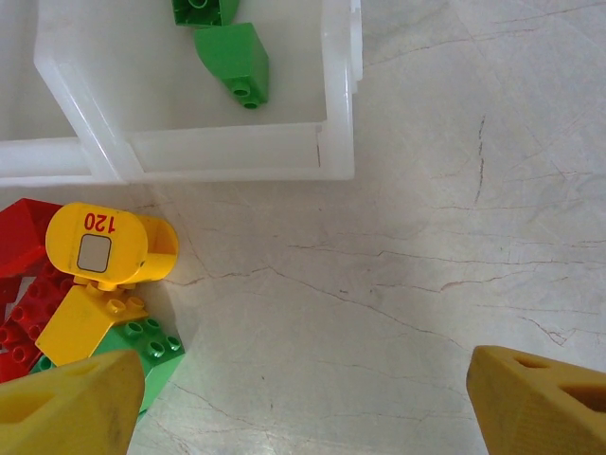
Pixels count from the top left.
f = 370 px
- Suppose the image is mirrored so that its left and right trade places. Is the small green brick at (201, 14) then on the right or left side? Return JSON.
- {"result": "right"}
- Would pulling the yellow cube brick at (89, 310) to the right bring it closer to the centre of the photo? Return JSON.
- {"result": "yes"}
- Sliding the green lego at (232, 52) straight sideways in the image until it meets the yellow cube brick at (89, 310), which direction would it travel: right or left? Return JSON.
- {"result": "left"}
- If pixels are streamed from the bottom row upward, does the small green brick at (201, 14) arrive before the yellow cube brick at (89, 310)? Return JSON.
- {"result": "no"}
